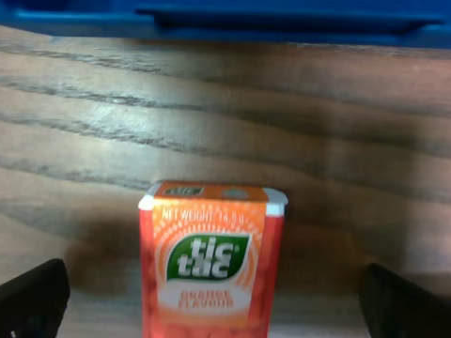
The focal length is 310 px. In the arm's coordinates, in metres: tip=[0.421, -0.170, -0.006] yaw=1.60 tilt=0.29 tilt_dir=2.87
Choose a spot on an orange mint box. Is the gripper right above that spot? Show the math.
Orange mint box: at (211, 258)
Going straight down, the gripper lands at: (208, 282)
Gap right in the image ≈ 0.000 m
Gap up in the image ≈ 0.016 m
Image right, in the arm's axes = (cos(yaw), sin(yaw)) = (cos(1.60), sin(1.60)) = (-0.029, 1.000)
Image up, in the arm's axes = (-sin(yaw), cos(yaw)) = (-1.000, -0.029)
Move = gap right * image right + gap up * image up = 0.000 * (-0.029, 1.000) + 0.016 * (-1.000, -0.029) = (-0.016, 0.000) m
Target = tip + move = (0.421, -0.170) + (-0.016, 0.000) = (0.405, -0.170) m
Distance to move = sqrt((-0.016)^2 + 0.000^2) = 0.016 m
Lined up (within 0.02 m)? 0.016 < 0.02, so yes
